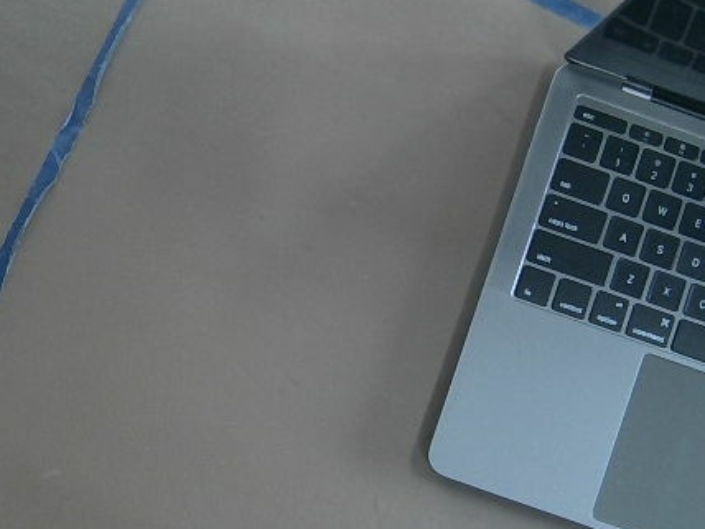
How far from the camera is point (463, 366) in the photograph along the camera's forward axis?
14.86 inches

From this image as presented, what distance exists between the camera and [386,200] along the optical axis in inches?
15.18

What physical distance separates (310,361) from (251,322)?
0.035m

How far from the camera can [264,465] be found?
36.7 cm

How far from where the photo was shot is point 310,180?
0.383m

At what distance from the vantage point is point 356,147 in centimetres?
38.7

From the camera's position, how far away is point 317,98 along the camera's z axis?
38.8cm

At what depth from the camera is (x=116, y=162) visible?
1.232 ft

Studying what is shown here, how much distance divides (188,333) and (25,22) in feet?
0.572

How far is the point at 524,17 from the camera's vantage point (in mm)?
402

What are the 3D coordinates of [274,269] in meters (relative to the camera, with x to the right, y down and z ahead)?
(-0.039, 0.002, 0.377)

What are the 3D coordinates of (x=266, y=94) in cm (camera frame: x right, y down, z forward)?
(-4.3, -8.4, 38.6)

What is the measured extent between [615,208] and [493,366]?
9.9 centimetres

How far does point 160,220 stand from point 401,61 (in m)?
0.144

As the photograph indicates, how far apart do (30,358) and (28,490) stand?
6.4 cm

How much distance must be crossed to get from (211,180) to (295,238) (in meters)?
0.050

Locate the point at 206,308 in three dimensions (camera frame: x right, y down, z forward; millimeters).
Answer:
(-72, 22, 372)

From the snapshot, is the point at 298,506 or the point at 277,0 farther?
the point at 277,0

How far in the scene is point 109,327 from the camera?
0.367 m
